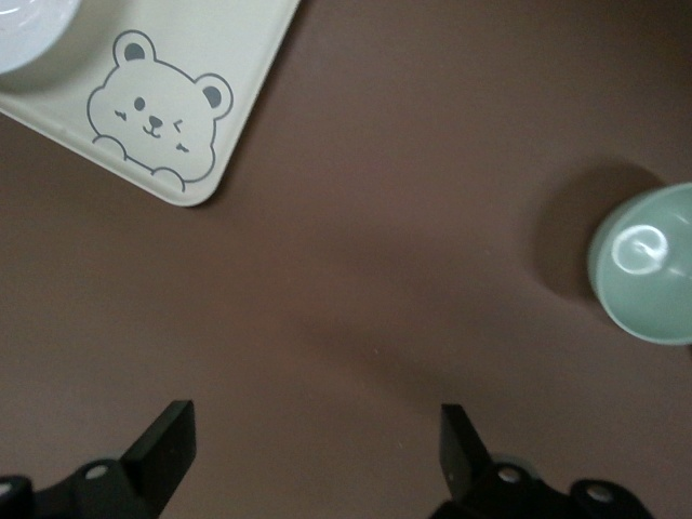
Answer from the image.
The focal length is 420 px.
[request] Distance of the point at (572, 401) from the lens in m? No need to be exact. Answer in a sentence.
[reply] The depth of the point at (572, 401) is 0.39 m.
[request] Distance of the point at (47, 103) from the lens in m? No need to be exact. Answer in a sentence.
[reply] The depth of the point at (47, 103) is 0.35 m.
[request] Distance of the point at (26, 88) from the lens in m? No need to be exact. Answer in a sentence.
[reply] The depth of the point at (26, 88) is 0.35 m.
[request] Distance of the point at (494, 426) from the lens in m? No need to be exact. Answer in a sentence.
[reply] The depth of the point at (494, 426) is 0.40 m.
